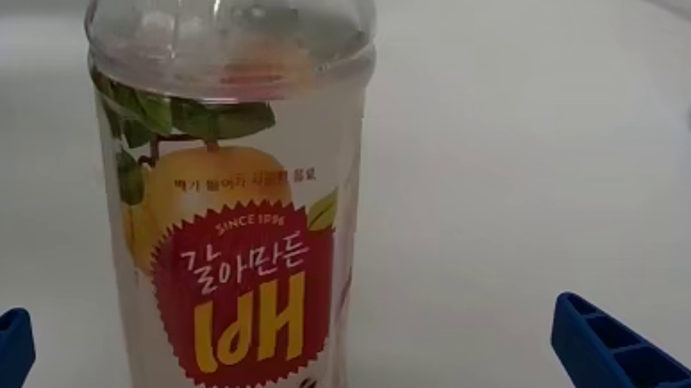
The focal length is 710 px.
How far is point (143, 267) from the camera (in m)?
0.17
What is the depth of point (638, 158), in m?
0.40
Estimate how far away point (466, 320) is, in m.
0.28
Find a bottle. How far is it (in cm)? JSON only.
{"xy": [233, 56], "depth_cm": 13.9}
